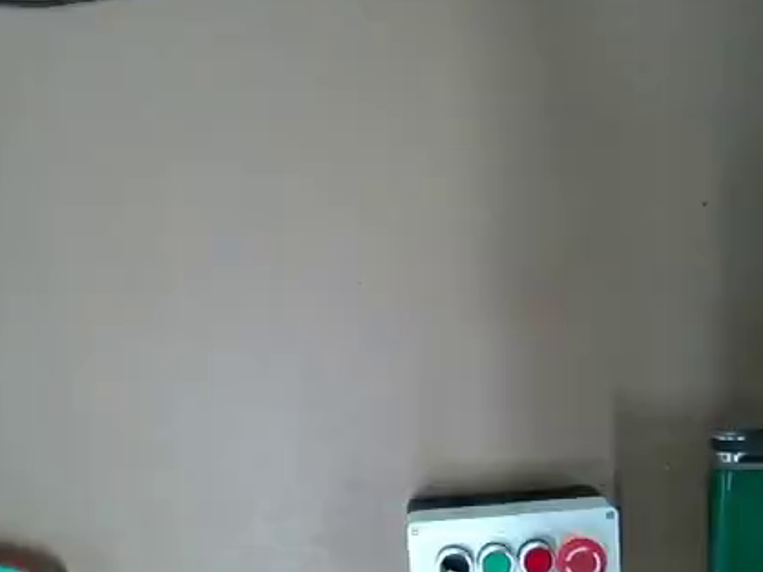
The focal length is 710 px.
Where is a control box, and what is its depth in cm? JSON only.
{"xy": [515, 549], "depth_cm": 57.1}
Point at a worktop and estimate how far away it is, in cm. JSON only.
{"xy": [355, 218], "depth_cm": 60.7}
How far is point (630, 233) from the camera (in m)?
0.602
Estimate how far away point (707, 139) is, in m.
0.590
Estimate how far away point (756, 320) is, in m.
0.609
